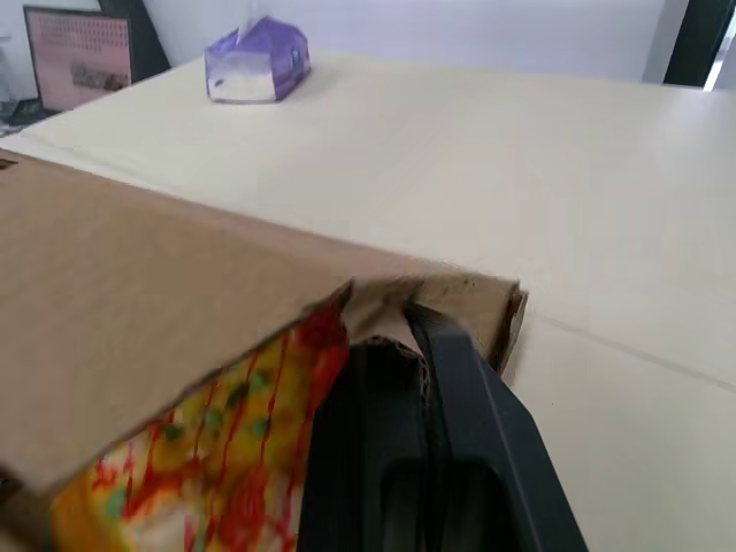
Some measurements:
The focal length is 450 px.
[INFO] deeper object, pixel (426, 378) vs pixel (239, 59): Pixel (239, 59).
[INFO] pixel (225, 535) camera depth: 18 centimeters.
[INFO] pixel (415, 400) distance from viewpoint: 6 centimeters.
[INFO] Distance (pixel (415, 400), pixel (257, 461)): 16 centimeters.
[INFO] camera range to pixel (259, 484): 19 centimeters.
